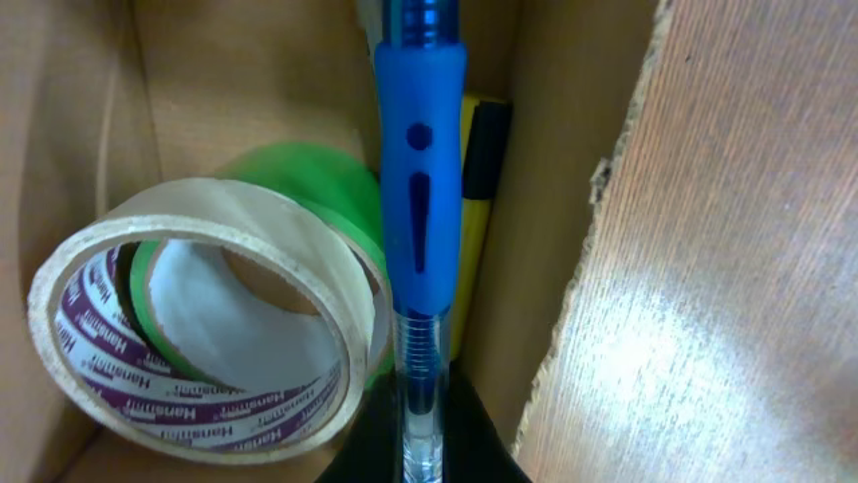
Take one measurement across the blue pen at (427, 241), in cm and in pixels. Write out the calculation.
Physical size ≈ 1.3 cm
Endpoints: (385, 241), (459, 241)
Size in the image = 459 - 385 = 74 px
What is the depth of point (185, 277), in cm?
15.7
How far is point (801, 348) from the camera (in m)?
0.218
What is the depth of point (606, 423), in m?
0.244
